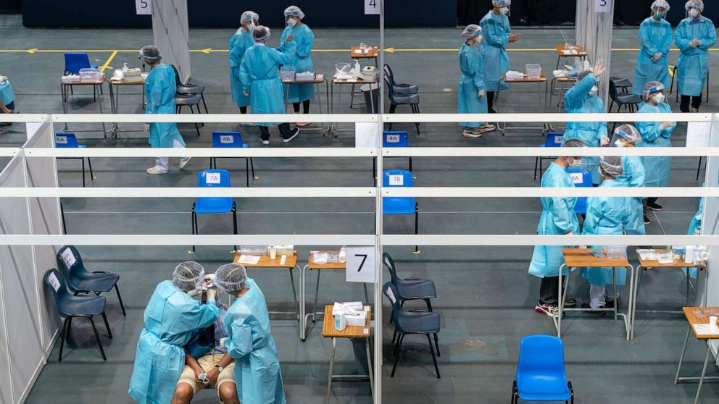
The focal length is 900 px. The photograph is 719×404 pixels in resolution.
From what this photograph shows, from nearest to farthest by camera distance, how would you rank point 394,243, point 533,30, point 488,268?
point 394,243, point 488,268, point 533,30

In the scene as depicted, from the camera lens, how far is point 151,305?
6844 millimetres

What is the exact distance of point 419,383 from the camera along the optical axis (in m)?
7.73

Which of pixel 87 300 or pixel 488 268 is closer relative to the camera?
pixel 87 300

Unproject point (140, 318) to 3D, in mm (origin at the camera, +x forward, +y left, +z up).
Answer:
(8672, 2107, -1128)

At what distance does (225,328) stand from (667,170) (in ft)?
19.5

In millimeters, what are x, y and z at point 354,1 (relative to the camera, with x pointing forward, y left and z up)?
(19844, 120, 4421)

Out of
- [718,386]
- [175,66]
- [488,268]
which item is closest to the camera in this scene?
[718,386]

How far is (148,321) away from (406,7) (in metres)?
14.3

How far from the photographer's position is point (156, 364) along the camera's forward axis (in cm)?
681

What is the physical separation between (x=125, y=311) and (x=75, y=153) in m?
1.86

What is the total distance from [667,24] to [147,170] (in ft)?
26.2

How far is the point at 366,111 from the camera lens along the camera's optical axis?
13867 mm

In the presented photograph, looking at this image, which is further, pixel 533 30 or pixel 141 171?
pixel 533 30

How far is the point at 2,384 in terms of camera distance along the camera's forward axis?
712 cm

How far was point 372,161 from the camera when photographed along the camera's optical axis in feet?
39.6

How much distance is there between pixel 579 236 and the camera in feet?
19.0

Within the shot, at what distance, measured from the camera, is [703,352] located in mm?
8148

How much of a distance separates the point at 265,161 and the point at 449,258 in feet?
12.0

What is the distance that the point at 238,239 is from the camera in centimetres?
587

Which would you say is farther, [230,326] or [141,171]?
[141,171]

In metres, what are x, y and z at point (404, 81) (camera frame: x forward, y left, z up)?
(15.99, -0.79, 2.15)

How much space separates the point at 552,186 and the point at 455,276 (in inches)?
64.2
